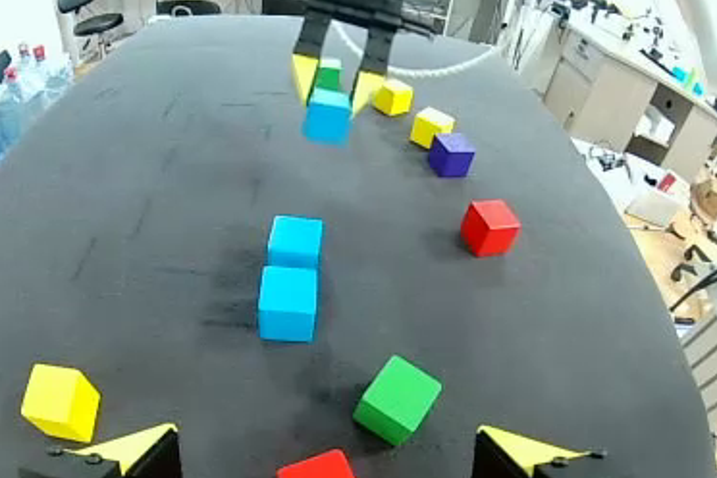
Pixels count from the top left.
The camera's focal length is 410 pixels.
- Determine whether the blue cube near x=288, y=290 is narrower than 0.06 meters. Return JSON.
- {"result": true}
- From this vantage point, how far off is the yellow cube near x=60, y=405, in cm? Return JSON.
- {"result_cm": 15.9}
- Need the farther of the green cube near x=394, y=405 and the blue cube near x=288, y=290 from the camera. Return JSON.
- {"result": "blue cube"}
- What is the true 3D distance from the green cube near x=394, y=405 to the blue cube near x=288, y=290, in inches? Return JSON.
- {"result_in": 3.2}
